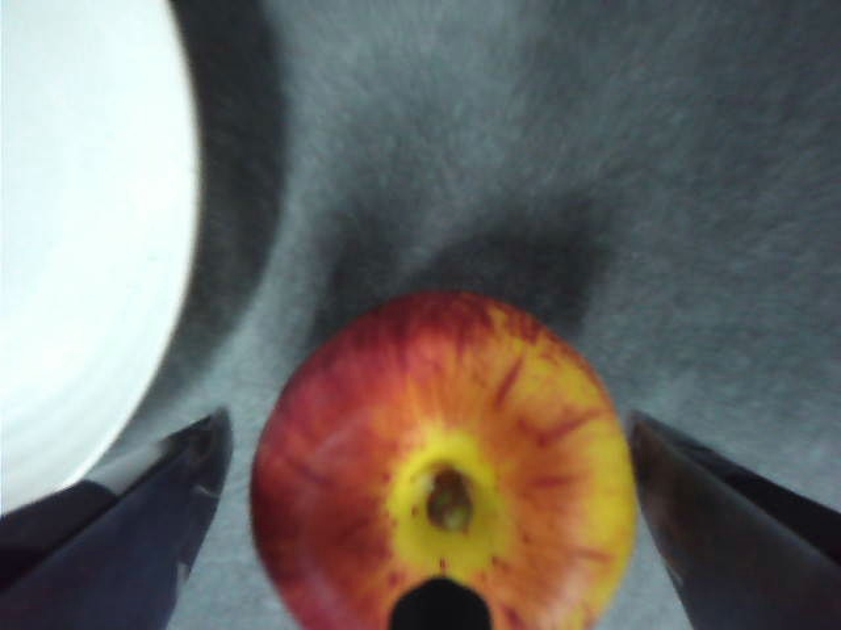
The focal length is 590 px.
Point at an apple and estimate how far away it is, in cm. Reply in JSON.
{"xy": [444, 442], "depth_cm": 9.6}
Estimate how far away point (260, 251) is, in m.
0.154
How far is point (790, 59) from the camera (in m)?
0.143
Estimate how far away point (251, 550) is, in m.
0.170
